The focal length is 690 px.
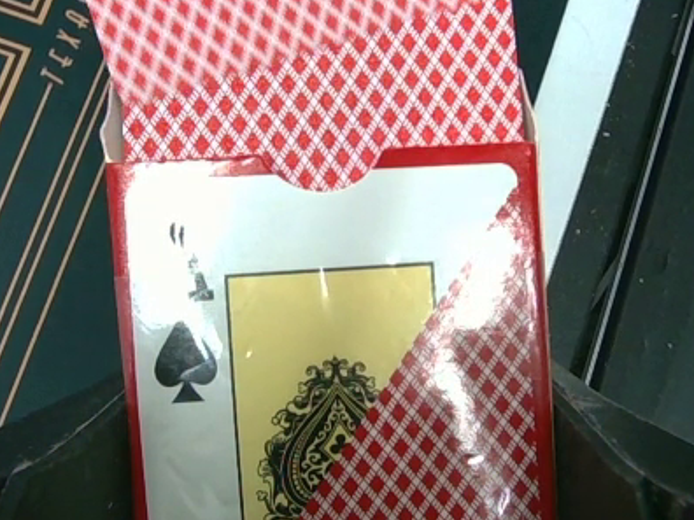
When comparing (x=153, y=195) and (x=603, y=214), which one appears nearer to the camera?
(x=153, y=195)

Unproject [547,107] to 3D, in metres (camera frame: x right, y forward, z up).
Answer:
(0.102, 0.347, 0.077)

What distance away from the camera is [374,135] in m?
0.104

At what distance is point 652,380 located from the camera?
330mm

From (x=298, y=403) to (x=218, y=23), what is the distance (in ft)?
0.191

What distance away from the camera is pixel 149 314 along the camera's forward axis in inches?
3.96

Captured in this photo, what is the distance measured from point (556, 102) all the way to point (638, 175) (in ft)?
0.185

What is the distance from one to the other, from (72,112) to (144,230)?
27.5 centimetres

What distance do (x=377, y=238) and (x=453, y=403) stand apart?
0.027 m

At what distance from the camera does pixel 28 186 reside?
342 mm

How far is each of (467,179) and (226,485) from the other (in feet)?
0.187

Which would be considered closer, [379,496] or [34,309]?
[379,496]

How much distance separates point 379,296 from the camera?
3.98 inches

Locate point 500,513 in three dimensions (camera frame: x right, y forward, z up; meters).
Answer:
(0.023, 0.100, -0.038)

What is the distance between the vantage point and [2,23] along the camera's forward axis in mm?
352

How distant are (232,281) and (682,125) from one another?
31.9cm

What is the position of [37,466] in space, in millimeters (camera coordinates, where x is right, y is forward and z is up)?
(-36, 80, -24)

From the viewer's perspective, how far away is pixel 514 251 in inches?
4.02

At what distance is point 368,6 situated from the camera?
10.6 centimetres

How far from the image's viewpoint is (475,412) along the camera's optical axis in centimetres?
10.1

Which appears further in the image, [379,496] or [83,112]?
[83,112]
